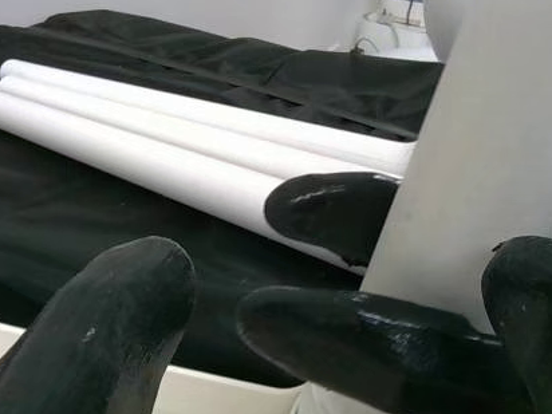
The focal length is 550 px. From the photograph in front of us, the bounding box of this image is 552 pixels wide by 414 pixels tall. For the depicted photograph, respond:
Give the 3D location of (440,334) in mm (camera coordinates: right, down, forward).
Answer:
(34, 26, 110)

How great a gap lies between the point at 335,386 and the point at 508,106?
0.221 feet

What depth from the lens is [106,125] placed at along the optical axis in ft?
1.31

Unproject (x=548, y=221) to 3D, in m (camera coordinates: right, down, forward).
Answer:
(0.057, 0.003, 0.112)

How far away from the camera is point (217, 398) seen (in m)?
0.22

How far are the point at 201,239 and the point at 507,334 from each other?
25.3cm

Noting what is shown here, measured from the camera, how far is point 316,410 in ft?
0.54

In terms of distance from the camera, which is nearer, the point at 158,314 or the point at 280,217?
the point at 158,314

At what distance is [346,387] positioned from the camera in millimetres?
115

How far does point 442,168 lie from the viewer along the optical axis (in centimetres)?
11.3

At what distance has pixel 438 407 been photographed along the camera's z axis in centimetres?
11.2

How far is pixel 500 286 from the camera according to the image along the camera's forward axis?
0.10 metres

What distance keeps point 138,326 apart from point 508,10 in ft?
0.28

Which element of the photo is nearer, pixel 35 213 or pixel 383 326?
pixel 383 326

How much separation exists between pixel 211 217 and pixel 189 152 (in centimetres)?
4.6

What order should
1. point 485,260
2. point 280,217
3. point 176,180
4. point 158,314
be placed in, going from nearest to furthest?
point 158,314
point 485,260
point 280,217
point 176,180

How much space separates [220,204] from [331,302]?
221 mm

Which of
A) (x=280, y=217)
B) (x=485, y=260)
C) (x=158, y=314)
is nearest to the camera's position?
(x=158, y=314)

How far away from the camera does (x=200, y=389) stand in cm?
22.4

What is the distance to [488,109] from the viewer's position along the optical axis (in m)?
0.10

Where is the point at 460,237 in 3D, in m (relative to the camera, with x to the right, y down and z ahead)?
(0.039, 0.007, 0.114)

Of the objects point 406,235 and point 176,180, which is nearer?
point 406,235
